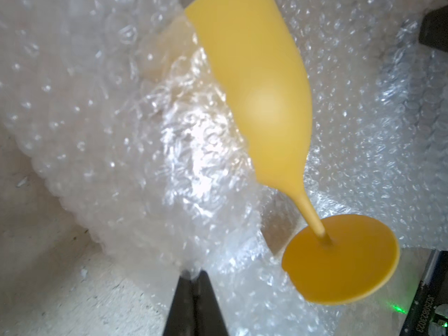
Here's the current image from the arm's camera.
Question: Are the gripper fingertips closer than 300 mm to the bubble wrap tube located at (388, 115)? Return JSON.
Answer: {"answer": true}

